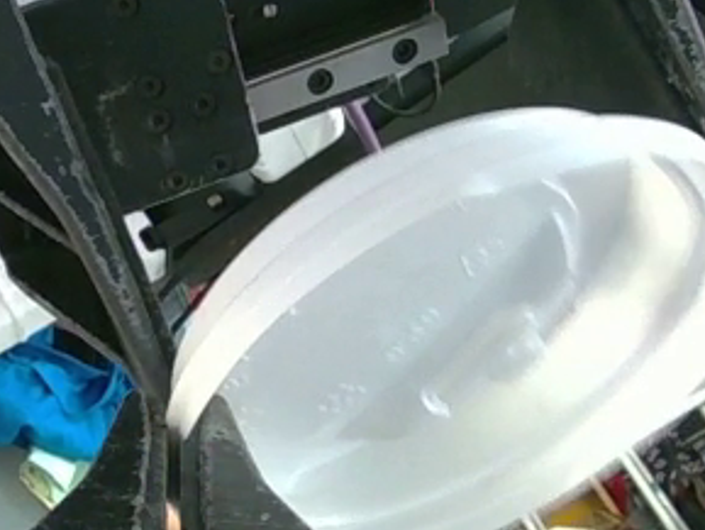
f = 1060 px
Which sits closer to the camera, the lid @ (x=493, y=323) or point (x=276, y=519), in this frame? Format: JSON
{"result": "point (x=276, y=519)"}
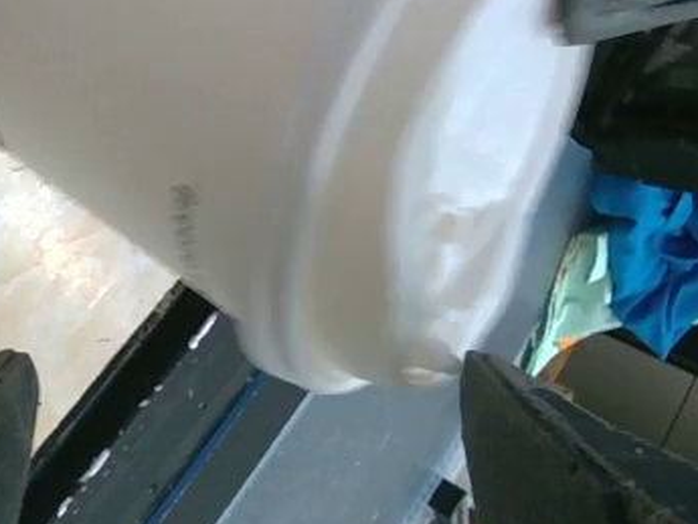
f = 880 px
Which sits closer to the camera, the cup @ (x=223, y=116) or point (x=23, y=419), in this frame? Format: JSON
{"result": "cup @ (x=223, y=116)"}
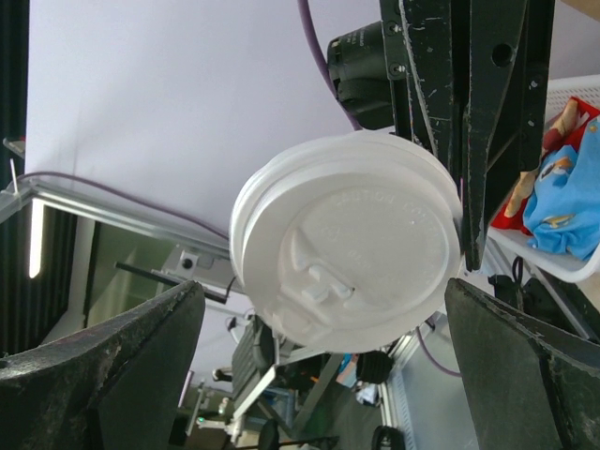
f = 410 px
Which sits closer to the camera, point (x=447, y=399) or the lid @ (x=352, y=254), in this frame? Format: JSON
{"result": "lid @ (x=352, y=254)"}
